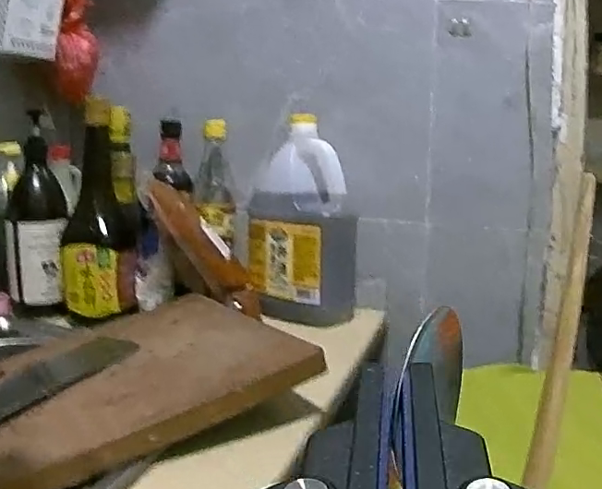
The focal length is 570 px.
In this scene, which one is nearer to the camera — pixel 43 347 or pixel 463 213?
pixel 43 347

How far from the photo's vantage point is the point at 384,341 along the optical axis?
743 millimetres

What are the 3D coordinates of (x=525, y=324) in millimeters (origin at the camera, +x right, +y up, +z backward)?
(294, -107, -702)

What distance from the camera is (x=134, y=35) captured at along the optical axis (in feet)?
2.652

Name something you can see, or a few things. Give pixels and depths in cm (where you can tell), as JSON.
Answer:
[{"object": "worn wooden board", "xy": [128, 396], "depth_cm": 40.3}, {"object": "spoon", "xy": [431, 351], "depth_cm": 12.9}, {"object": "wooden handle", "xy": [560, 322]}]

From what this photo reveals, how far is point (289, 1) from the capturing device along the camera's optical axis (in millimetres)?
730

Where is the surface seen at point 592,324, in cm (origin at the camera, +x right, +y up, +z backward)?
(89.7, -25.5, -158.6)

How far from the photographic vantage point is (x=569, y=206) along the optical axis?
67.1 cm

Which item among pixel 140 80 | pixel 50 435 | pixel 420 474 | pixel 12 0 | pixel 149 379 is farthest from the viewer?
pixel 140 80

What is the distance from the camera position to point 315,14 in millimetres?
722

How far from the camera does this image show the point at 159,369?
44.3cm

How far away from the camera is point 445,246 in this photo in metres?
0.717

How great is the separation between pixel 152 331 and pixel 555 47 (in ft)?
1.917

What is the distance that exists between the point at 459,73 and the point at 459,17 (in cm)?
7.4

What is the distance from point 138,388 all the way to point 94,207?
0.296 metres

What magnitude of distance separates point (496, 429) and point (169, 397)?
237 mm

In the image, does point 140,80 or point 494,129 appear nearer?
point 494,129

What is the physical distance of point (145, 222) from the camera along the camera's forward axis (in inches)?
26.67
